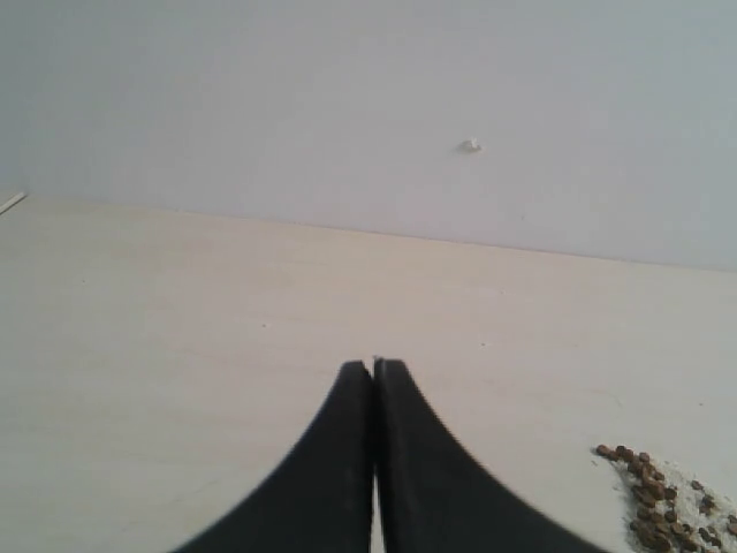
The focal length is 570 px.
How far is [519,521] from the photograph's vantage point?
0.207 ft

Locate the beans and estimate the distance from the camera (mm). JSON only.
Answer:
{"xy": [662, 520], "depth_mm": 374}

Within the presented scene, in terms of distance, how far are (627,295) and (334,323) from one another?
1.165ft

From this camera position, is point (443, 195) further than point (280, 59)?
Yes

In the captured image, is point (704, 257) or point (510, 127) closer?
point (510, 127)

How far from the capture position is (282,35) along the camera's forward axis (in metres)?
0.600

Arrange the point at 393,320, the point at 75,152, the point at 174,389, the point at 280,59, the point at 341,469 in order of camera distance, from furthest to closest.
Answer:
the point at 75,152, the point at 280,59, the point at 393,320, the point at 174,389, the point at 341,469

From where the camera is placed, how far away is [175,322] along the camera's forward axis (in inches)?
20.12

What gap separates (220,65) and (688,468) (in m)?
0.570

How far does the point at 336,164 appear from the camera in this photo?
678 mm

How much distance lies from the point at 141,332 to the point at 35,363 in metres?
0.081

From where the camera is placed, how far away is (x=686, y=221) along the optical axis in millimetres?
715

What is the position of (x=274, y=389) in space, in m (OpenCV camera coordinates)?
(-0.072, 0.109, 0.446)

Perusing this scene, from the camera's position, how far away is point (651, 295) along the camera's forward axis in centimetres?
67.0

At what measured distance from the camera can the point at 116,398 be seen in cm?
41.9

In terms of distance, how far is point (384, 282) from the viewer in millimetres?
620

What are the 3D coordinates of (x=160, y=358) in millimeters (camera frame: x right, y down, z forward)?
(-167, 88, 464)

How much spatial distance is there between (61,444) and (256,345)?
6.48 inches
